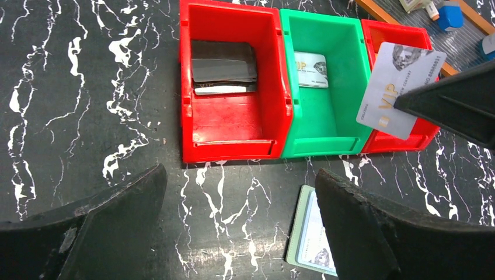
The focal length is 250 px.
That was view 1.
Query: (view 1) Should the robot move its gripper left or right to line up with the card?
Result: right
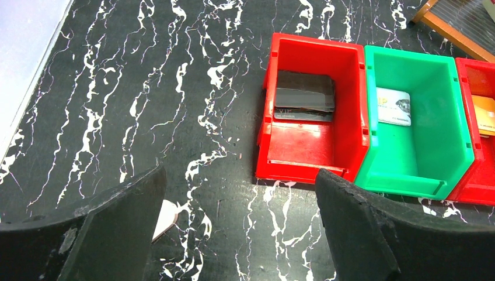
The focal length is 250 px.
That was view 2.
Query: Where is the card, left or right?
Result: right
